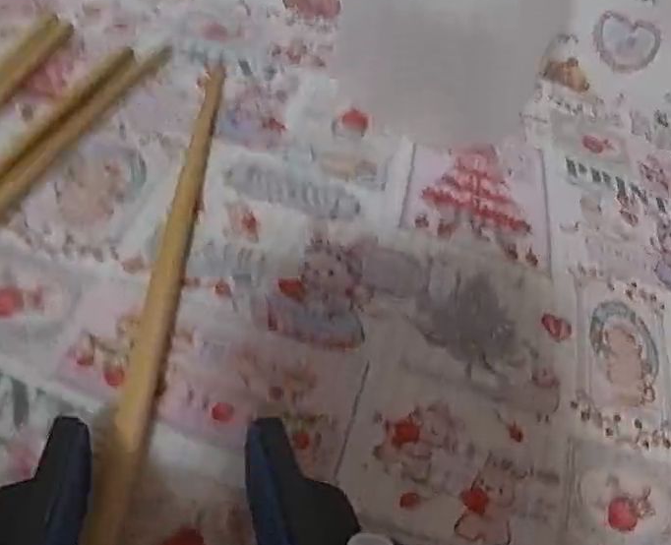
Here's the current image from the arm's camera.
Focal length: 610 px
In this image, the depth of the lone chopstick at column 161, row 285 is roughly 6.0 in.
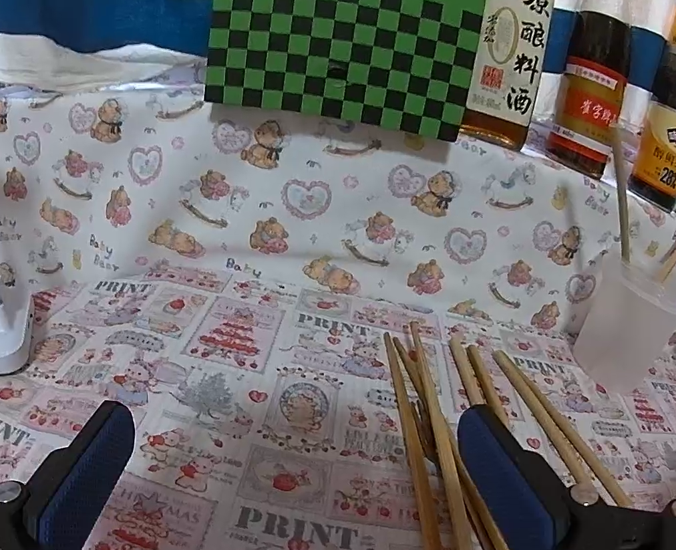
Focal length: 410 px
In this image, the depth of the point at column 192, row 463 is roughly 6.7 in.
